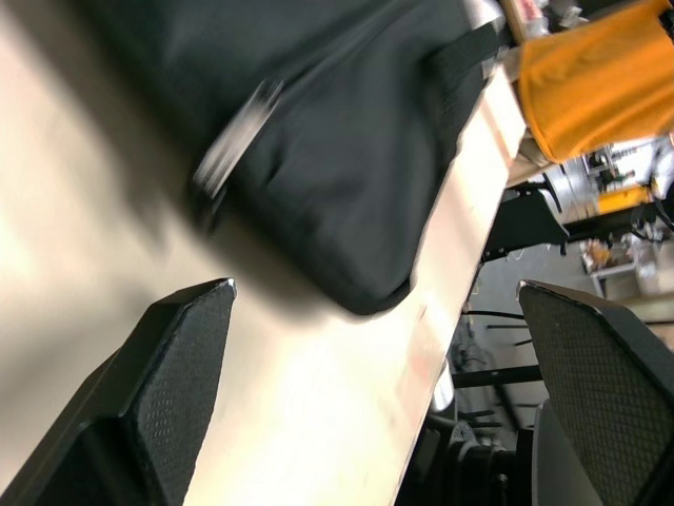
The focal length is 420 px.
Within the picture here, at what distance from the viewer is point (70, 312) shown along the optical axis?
0.10 meters

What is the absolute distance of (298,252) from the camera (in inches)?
5.23

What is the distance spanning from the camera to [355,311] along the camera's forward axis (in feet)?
0.51

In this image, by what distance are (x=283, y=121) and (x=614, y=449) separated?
113mm

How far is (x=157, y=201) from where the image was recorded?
0.413 feet

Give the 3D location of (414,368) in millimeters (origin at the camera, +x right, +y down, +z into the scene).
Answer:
(42, 64, 226)

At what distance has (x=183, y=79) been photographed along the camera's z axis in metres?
0.11

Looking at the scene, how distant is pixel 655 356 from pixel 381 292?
0.10 meters

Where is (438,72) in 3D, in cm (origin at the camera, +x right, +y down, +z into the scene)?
(5.6, -9.8, 22.8)

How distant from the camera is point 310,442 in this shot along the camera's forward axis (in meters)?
0.15

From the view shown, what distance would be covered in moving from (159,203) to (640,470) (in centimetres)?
12.8

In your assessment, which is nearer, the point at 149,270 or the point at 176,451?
the point at 176,451

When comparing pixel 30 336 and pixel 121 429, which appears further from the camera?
pixel 30 336

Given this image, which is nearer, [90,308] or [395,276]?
[90,308]

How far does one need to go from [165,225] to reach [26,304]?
4.2 centimetres

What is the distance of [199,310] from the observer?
0.08 meters

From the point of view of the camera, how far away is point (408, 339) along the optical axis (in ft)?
0.75
